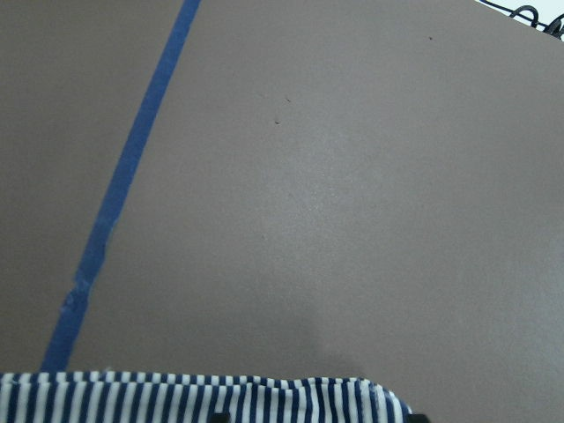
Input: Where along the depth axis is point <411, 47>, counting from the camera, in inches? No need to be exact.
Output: That's 13 inches.
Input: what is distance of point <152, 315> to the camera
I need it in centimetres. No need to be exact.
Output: 19 centimetres.
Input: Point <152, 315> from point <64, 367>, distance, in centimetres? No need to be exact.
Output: ~4 centimetres
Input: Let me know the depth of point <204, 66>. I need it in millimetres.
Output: It's 257 millimetres away.
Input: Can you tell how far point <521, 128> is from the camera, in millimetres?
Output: Approximately 333 millimetres.
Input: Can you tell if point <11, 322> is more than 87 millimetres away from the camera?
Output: yes
